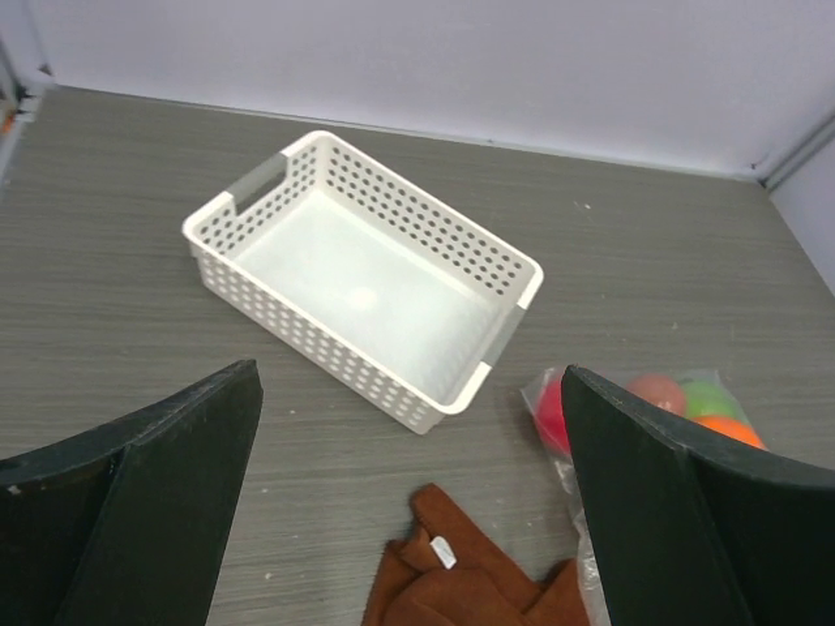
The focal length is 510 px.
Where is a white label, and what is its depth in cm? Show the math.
Location: (439, 544)
Edge pixels: (434, 537), (453, 565)
Apparent size = sqrt((453 - 434)^2 + (565 - 537)^2) = 34 px
Actual size: about 2.6 cm
Depth = focal length * actual size / apparent size = 510 * 2.6 / 34 = 39.0 cm
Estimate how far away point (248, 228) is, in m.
0.526
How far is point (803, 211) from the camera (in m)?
0.886
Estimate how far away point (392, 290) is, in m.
0.564
